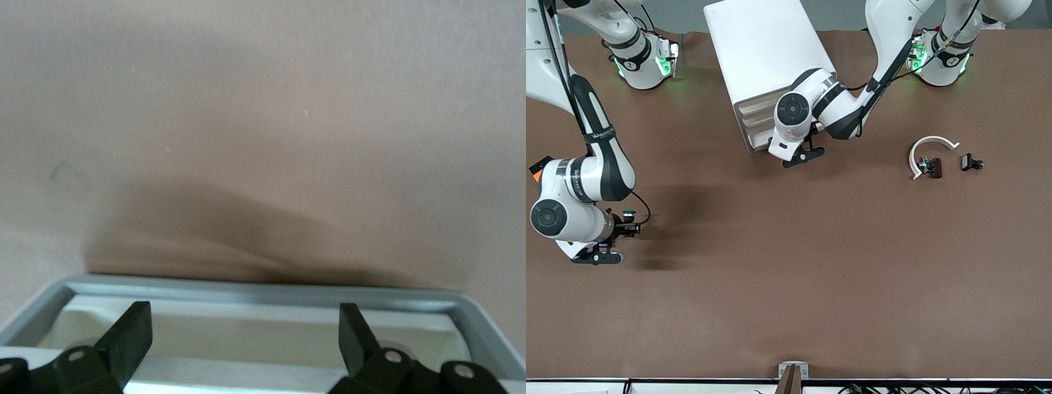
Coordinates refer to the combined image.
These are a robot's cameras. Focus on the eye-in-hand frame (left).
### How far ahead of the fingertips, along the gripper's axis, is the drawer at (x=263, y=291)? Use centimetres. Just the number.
4.6

